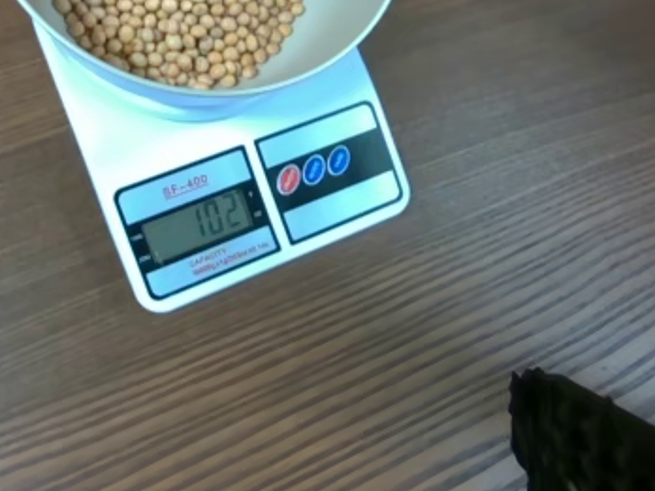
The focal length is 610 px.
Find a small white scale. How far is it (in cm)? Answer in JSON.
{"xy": [236, 190], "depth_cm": 29.9}
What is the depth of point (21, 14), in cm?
31.0
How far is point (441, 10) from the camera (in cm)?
36.3
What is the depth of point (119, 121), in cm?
28.8
